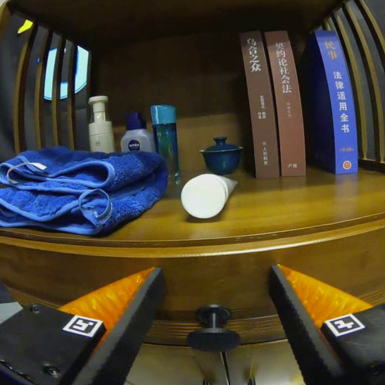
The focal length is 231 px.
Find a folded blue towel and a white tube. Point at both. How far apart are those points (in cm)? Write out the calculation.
Folded blue towel: pixel (75, 187), depth ≈ 16.8 cm
White tube: pixel (207, 195), depth ≈ 18.3 cm
Gap across the image ≈ 11.2 cm
Depth gap = 18.3 − 16.8 = 1.5 cm
Straight-line distance = √(gap across the image² + depth gap²) = √(11.2² + 1.5²) = 11.3 cm
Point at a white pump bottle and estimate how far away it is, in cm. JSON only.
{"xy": [100, 125], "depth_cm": 34.9}
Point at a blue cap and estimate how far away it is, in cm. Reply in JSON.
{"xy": [135, 119], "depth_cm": 37.2}
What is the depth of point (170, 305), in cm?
13.4
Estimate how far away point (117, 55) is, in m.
0.440
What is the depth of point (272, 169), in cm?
33.4
